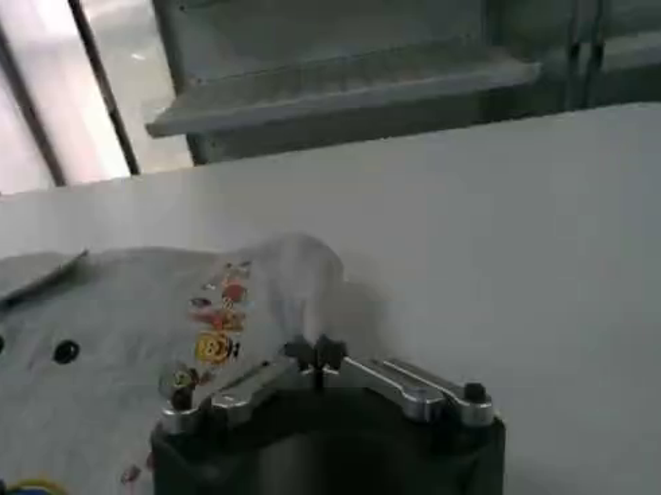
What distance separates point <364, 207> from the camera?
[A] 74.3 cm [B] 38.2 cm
[B] 38.2 cm
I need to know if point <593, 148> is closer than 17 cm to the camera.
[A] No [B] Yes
[A] No
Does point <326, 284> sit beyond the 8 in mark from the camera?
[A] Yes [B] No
[A] Yes
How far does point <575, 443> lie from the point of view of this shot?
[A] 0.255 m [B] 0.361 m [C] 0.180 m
[C] 0.180 m
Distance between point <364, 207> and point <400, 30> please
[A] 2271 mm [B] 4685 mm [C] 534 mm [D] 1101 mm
[D] 1101 mm
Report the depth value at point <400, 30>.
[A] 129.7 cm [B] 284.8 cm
[A] 129.7 cm
